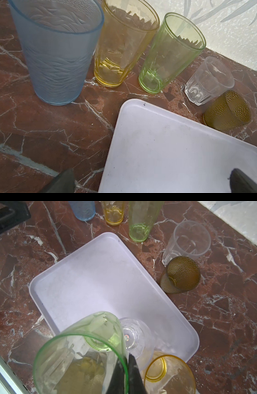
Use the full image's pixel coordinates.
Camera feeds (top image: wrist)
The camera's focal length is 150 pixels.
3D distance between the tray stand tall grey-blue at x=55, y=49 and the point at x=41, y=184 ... 0.150 m.
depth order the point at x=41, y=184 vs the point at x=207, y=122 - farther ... The point at x=207, y=122.
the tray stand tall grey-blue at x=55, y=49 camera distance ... 0.159 m.
